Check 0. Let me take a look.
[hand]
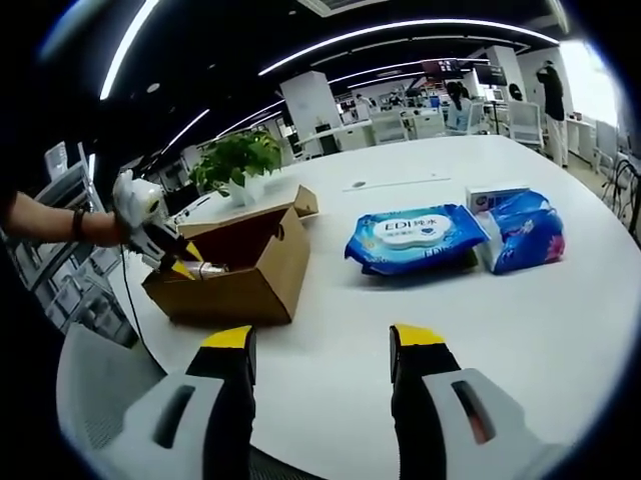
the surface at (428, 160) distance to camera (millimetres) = 601
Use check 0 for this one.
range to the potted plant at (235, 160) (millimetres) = 676
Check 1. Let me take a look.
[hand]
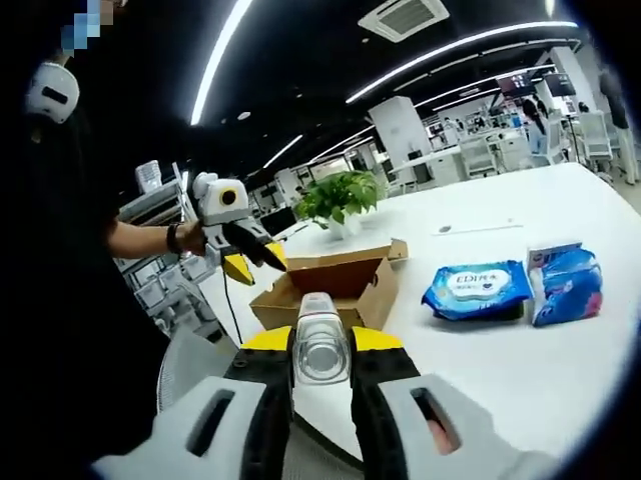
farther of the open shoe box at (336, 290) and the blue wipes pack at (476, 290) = open shoe box
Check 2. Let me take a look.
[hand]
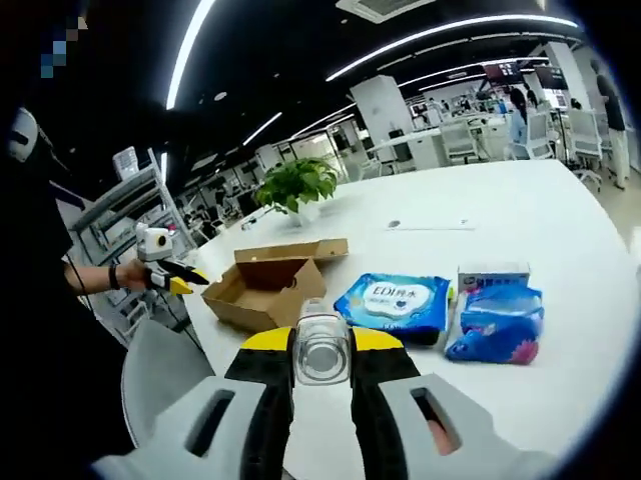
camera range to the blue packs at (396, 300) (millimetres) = 300
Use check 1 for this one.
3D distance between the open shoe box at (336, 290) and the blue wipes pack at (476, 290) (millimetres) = 332
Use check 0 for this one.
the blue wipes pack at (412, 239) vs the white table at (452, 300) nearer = white table
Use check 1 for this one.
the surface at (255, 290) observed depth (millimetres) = 812
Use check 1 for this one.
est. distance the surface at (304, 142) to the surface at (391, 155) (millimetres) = 2342
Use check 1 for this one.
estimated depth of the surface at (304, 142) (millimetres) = 5194
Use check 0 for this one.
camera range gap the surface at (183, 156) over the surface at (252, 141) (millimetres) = 4052
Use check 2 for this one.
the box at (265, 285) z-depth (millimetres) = 578
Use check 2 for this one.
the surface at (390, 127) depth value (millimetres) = 4825
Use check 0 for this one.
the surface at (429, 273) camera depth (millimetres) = 242
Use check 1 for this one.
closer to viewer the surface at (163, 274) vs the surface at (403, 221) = surface at (403, 221)
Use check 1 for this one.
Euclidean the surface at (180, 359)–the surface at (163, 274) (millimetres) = 2419
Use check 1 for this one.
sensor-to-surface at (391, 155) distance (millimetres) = 5235
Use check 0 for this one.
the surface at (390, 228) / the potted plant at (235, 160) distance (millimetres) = 617
